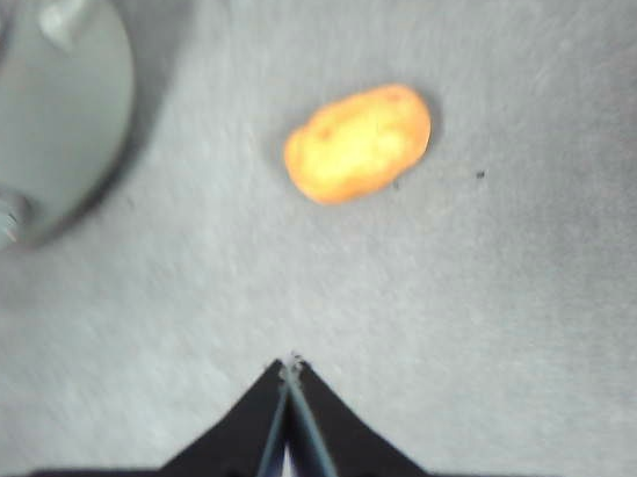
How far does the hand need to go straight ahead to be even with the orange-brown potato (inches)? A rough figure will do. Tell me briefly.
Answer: Looking down the gripper's axis, the fingertips are behind the orange-brown potato by 8 in.
